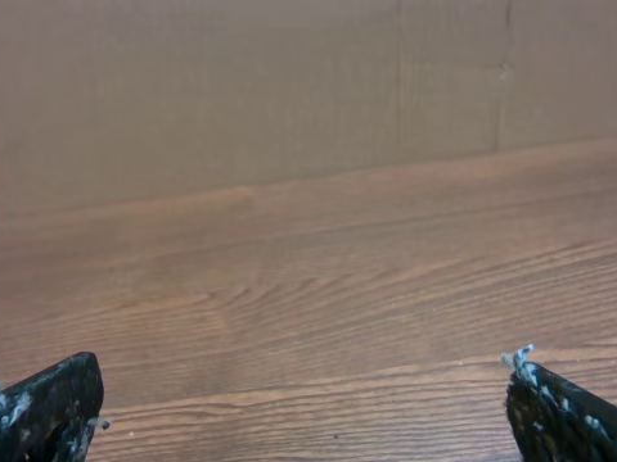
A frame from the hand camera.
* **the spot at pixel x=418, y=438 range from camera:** 25.1cm
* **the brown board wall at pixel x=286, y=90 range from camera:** 56.5cm
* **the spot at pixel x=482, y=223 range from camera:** 45.0cm
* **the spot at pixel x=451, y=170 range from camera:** 57.7cm
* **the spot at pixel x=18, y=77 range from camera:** 53.7cm
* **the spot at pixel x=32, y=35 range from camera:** 51.4cm
